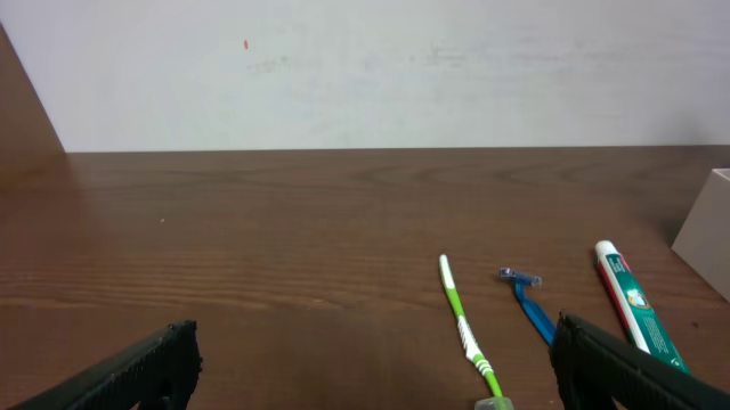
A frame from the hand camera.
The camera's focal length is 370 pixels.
The in-plane displacement between the gripper axis and the green-and-white toothbrush amounts to 3 inches right and 6 inches down.
Measured at the fingertips, my distance to the teal Colgate toothpaste tube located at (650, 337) is 11 inches.
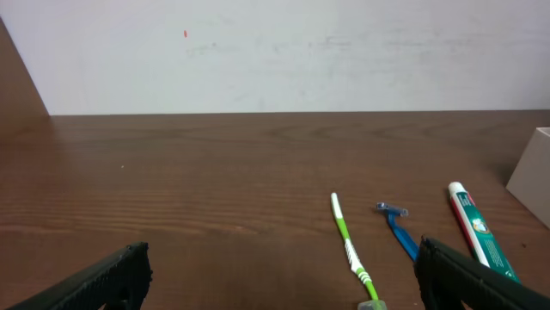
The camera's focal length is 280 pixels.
The in-plane displacement between the gripper axis and the teal Colgate toothpaste tube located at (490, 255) amounts to 8 inches right and 5 inches down.
Measured at the fingertips, my distance to the green-and-white toothbrush is 8 inches.
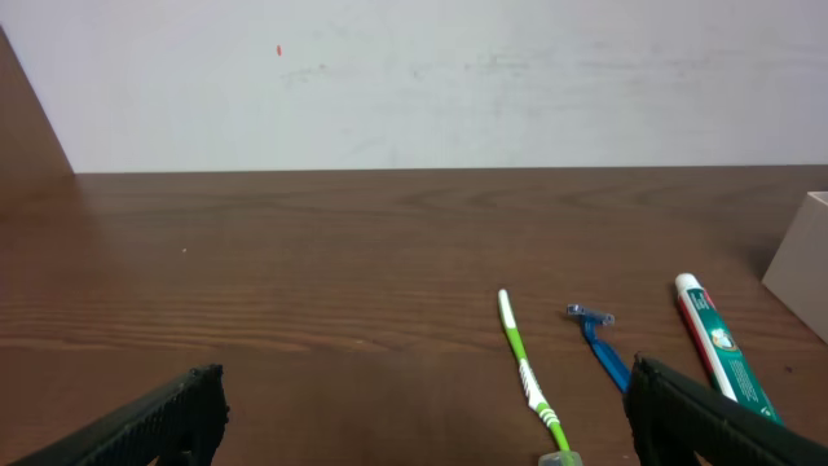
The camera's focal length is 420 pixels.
Measured at the fingertips, my distance to the teal Colgate toothpaste tube is 11 inches.
